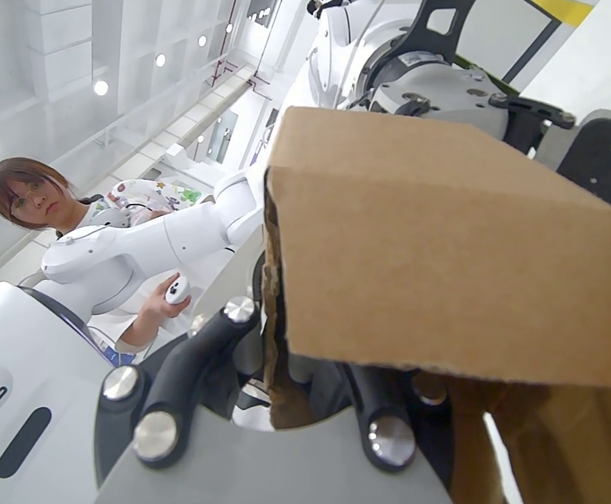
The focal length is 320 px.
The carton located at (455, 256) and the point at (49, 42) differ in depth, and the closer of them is the carton located at (455, 256).
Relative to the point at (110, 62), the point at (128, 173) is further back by 0.84 meters.
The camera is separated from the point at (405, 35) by 0.20 meters.
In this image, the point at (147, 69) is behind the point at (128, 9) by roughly 0.93 meters.
